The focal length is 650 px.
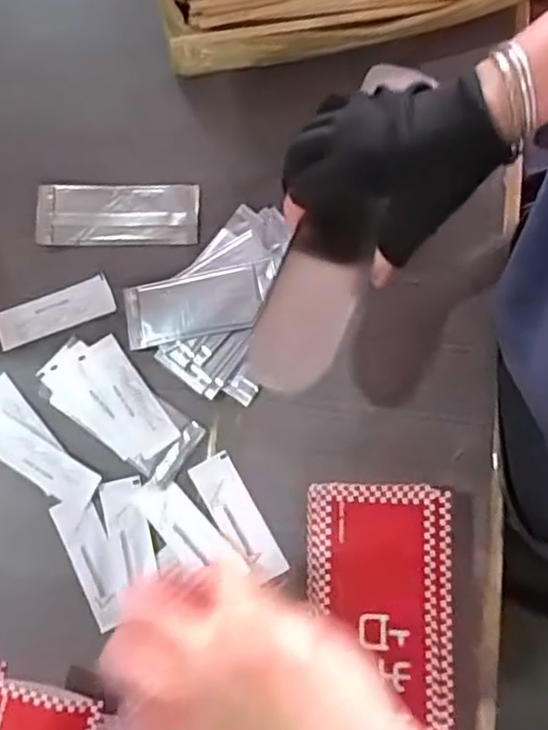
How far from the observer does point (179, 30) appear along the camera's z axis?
0.471 m

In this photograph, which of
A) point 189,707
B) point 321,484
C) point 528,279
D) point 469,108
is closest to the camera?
point 189,707

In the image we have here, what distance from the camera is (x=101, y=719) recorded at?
417 millimetres

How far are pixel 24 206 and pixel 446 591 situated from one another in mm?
410

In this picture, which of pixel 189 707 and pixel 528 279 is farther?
pixel 528 279

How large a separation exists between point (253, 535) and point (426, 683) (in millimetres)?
141

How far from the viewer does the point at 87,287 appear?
489mm

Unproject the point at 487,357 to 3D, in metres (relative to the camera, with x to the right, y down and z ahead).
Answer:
(0.151, -0.006, 0.468)

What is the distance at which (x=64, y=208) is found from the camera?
0.497 metres

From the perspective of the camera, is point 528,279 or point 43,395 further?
point 43,395

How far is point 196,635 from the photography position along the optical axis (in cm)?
31.6

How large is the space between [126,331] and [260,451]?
132mm

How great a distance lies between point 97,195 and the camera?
1.645 feet

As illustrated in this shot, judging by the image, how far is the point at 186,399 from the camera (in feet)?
1.555

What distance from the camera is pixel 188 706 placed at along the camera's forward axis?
0.299 meters

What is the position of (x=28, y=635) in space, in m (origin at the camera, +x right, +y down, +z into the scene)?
(-0.170, 0.186, 0.456)

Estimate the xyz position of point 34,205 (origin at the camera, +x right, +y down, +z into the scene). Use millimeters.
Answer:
(-186, -124, 498)

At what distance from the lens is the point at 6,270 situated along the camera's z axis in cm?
49.4

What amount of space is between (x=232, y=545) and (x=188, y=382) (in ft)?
0.386

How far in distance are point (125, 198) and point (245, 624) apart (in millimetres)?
330

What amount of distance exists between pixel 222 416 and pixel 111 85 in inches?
11.34

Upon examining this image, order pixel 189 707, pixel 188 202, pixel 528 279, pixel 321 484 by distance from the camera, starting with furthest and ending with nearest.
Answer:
pixel 188 202, pixel 321 484, pixel 528 279, pixel 189 707

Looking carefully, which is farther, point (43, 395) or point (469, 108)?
point (43, 395)
